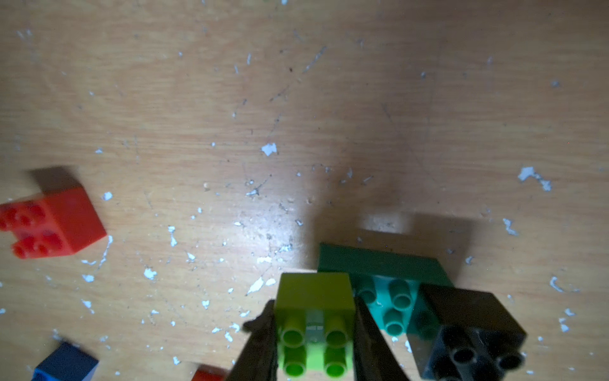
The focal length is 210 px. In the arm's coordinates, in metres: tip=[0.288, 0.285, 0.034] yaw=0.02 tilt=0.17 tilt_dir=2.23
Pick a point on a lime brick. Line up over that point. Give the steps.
Lime brick: at (315, 293)
Going straight down, the gripper lands at: (309, 310)
Error right in the picture ≈ 0.003 m
Error up in the picture ≈ 0.015 m
Picture right, in the arm's axes = (cos(yaw), sin(yaw)) = (cos(0.02), sin(0.02)) = (1.000, 0.020)
Picture up, in the arm's axes = (-sin(yaw), cos(yaw)) = (-0.020, 1.000)
Move = error right × picture right + error up × picture up = 0.003 × (1.000, 0.020) + 0.015 × (-0.020, 1.000) = (0.003, 0.015) m
Target = tip + move = (0.288, 0.285) + (0.003, 0.015) = (0.291, 0.300) m
Distance to move = √(0.003² + 0.015²) = 0.015 m
Lined up before moving (within 0.02 m)? 0.015 < 0.02, so yes
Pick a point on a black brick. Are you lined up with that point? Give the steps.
Black brick: at (471, 323)
Going straight down, the gripper lands at: (309, 310)
Error right in the picture ≈ 0.059 m
Error up in the picture ≈ 0.012 m, ignoring height (the point only appears below the landing spot because of the viewpoint)
Picture right, in the arm's axes = (cos(yaw), sin(yaw)) = (cos(0.02), sin(0.02)) = (1.000, 0.020)
Picture up, in the arm's axes = (-sin(yaw), cos(yaw)) = (-0.020, 1.000)
Move = error right × picture right + error up × picture up = 0.059 × (1.000, 0.020) + 0.012 × (-0.020, 1.000) = (0.059, 0.013) m
Target = tip + move = (0.288, 0.285) + (0.059, 0.013) = (0.347, 0.298) m
Distance to move = √(0.059² + 0.013²) = 0.060 m
Lined up (within 0.02 m)? 0.060 ≥ 0.02, so no
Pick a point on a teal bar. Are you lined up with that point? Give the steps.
Teal bar: at (379, 264)
Going straight down, the gripper lands at: (309, 310)
Error right in the picture ≈ 0.032 m
Error up in the picture ≈ 0.012 m
Picture right, in the arm's axes = (cos(yaw), sin(yaw)) = (cos(0.02), sin(0.02)) = (1.000, 0.020)
Picture up, in the arm's axes = (-sin(yaw), cos(yaw)) = (-0.020, 1.000)
Move = error right × picture right + error up × picture up = 0.032 × (1.000, 0.020) + 0.012 × (-0.020, 1.000) = (0.032, 0.013) m
Target = tip + move = (0.288, 0.285) + (0.032, 0.013) = (0.320, 0.298) m
Distance to move = √(0.032² + 0.013²) = 0.035 m
Lined up (within 0.02 m)? 0.035 ≥ 0.02, so no
